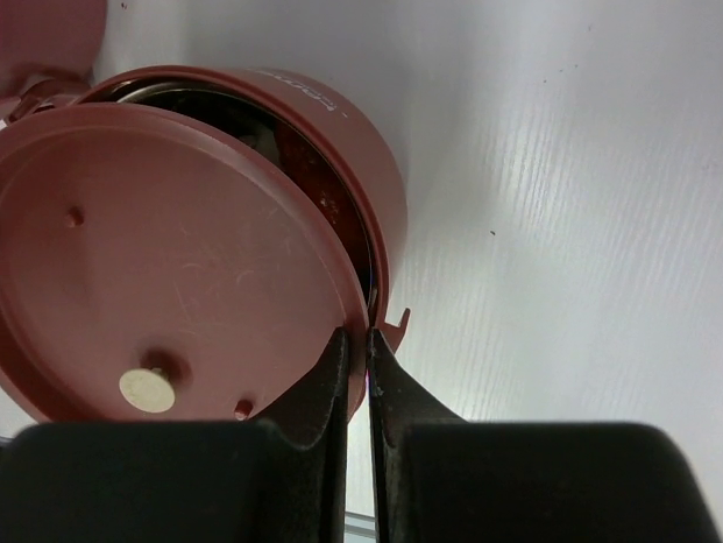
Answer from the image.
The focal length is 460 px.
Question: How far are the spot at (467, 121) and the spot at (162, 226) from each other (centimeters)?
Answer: 15.0 centimeters

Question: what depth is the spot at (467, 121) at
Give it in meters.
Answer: 0.221 meters

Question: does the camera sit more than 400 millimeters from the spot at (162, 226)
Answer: no

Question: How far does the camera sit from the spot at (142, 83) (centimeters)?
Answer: 14.6 centimeters

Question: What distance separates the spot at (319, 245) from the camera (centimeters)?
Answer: 13.2 centimeters

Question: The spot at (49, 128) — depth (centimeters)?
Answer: 12.8 centimeters

